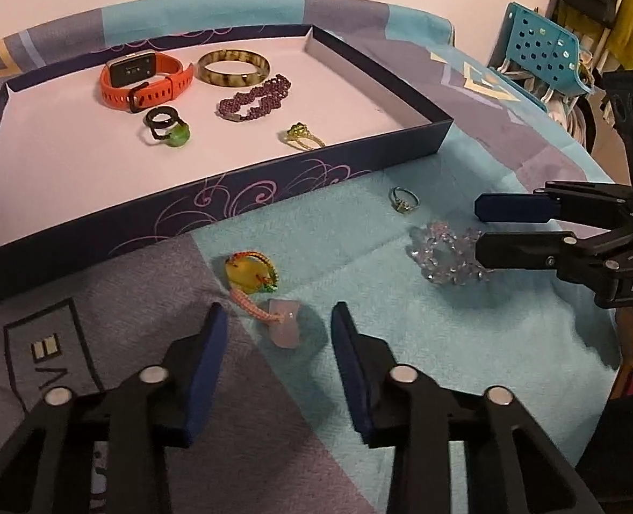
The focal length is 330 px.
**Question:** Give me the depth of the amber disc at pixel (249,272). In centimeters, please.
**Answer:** 13.4

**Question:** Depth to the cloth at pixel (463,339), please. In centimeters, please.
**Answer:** 14.8

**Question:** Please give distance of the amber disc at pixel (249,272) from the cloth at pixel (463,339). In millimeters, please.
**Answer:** 107

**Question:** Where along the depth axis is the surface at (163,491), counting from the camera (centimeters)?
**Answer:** 4.8

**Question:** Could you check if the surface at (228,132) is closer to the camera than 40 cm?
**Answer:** yes

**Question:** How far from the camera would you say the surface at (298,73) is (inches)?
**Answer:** 10.2

